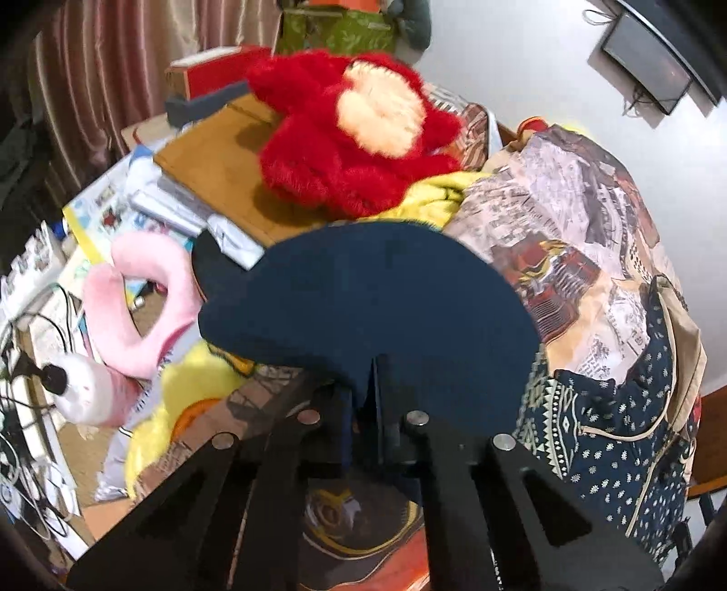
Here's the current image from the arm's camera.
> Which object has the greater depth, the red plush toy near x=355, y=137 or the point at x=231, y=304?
Given the red plush toy near x=355, y=137 and the point at x=231, y=304, the farther one from the lens is the red plush toy near x=355, y=137.
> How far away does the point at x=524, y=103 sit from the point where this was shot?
Relative to the camera, the point at x=524, y=103 sits at a depth of 920 millimetres.
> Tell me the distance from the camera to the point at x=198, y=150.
Relative to the camera, the point at x=198, y=150 sits at a depth of 304 millimetres.
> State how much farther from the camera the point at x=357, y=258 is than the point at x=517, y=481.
Relative to the camera, the point at x=357, y=258 is deeper than the point at x=517, y=481 by 104 millimetres.
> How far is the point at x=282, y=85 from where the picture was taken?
From the viewpoint of this photo, the point at x=282, y=85 is 237 millimetres away.
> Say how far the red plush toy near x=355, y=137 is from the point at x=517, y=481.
Measured point to point, the red plush toy near x=355, y=137 and the point at x=517, y=481 are 293 millimetres apart.
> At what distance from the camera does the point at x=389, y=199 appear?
The distance between the lens and the point at x=389, y=199 is 281 millimetres.
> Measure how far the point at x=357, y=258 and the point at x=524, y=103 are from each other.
The straight-line distance between the point at x=357, y=258 and the point at x=524, y=103 is 1373 millimetres.
